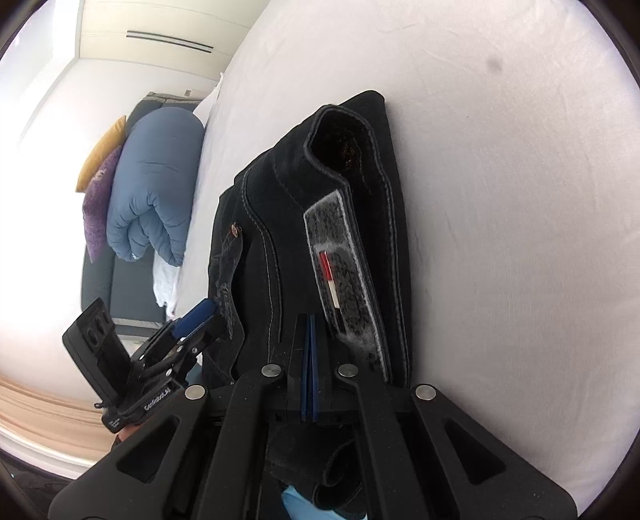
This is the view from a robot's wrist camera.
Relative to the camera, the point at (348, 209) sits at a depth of 0.104 m.
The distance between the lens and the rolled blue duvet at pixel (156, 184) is 0.770 m.
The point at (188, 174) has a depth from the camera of 0.890 m.
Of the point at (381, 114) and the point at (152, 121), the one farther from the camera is the point at (152, 121).
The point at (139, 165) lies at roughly 0.773 m from the camera.
